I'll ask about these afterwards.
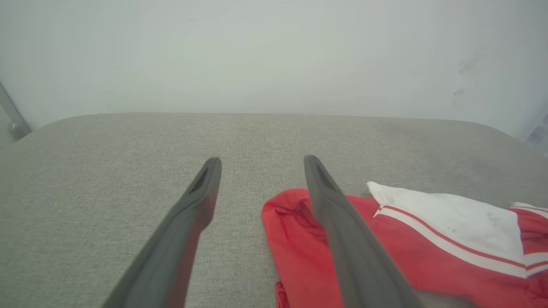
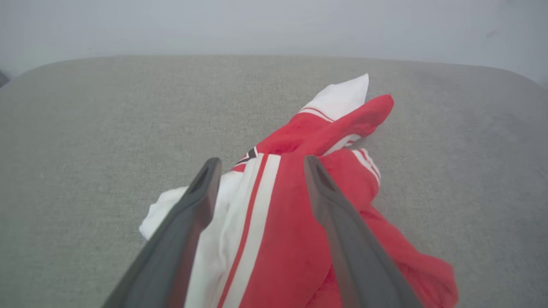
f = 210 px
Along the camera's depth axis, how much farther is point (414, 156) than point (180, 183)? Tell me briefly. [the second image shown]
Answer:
Roughly 4.2 cm.
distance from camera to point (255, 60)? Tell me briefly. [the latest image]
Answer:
37.5 cm or so.
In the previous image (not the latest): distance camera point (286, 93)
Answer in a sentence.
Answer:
I'd estimate 63.6 cm.
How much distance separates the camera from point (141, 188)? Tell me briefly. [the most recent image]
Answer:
19.8 cm from the camera.
